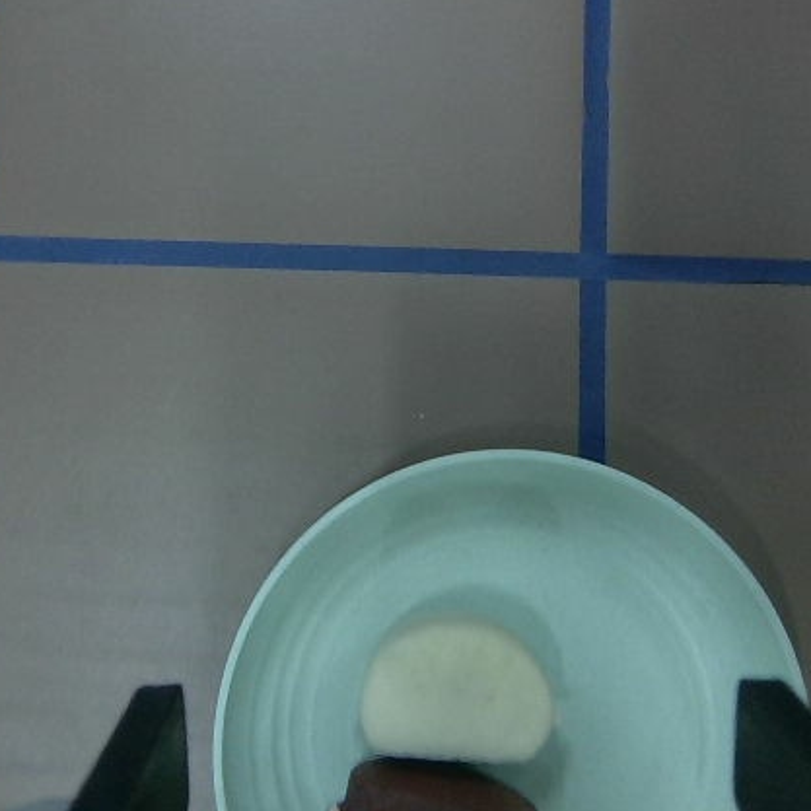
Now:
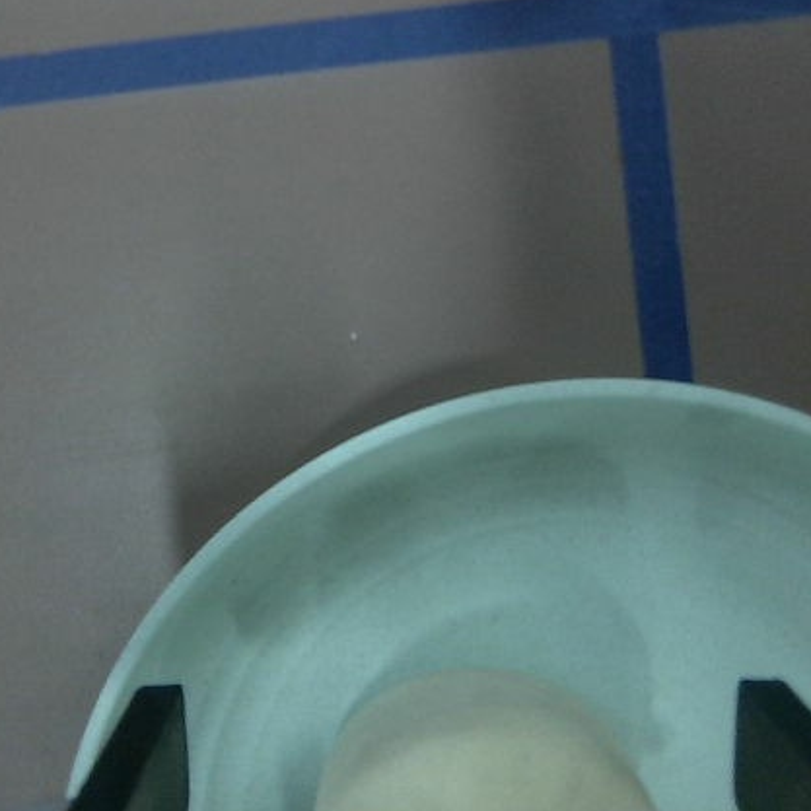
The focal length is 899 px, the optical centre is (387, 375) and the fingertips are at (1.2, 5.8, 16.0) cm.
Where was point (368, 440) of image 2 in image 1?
[421, 467]
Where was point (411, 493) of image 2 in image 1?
[441, 505]
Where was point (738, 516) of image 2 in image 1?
[618, 547]
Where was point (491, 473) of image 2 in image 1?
[487, 501]
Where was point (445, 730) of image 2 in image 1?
[443, 624]
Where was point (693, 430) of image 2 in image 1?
[596, 490]
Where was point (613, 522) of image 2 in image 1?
[550, 541]
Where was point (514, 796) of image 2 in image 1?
[474, 660]
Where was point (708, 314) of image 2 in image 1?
[617, 433]
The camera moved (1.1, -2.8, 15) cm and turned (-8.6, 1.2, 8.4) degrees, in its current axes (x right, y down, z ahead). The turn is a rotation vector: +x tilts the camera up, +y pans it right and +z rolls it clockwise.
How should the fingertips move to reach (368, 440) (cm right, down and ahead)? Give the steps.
Match in image 1: (421, 467)
Lens distortion: small
Corrected for the turn = (421, 467) rotated by (8.6, -1.2, -8.4) degrees = (405, 328)
Parallax in y = 328 − 440 = -112 px
Pixels from centre = 328 − 375 = -47 px
Depth = (focal length × move down − pixels from centre × move ahead) / parallax = (899 × (-2.8) − (-47) × 15) / (-112) = (-2517.2 − (-705)) / (-112) = -1812.2 / (-112) = 16.2 cm
Right of the camera = (x − centre x) × depth / focal length = (368 − 387) × 16.2 / 899 = -0.3 cm
Down from the camera = (y − centre y) × depth / focal length = (440 − 375) × 16.2 / 899 = 1.2 cm
Offset = (right, down, depth) − fingertips = (-0.3, 1.2, 16.2) − (1.2, 5.8, 16.0) = (-1.5, -4.6, 0.2) cm
Between the fingers? no
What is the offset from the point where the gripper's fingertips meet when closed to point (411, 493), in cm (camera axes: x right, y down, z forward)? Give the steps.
Match in image 1: (441, 505)
Lens distortion: small
Corrected for the turn = (441, 505) rotated by (8.6, -1.2, -8.4) degrees = (430, 362)
Parallax in y = 362 − 493 = -131 px
Pixels from centre = 362 − 375 = -13 px
Depth = (focal length × move down − pixels from centre × move ahead) / parallax = (899 × (-2.8) − (-13) × 15) / (-131) = (-2517.2 − (-195)) / (-131) = -2322.2 / (-131) = 17.7 cm
Right of the camera = (x − centre x) × depth / focal length = (411 − 387) × 17.7 / 899 = 0.5 cm
Down from the camera = (y − centre y) × depth / focal length = (493 − 375) × 17.7 / 899 = 2.3 cm
Offset = (right, down, depth) − fingertips = (0.5, 2.3, 17.7) − (1.2, 5.8, 16.0) = (-0.7, -3.5, 1.7) cm
Between the fingers? no
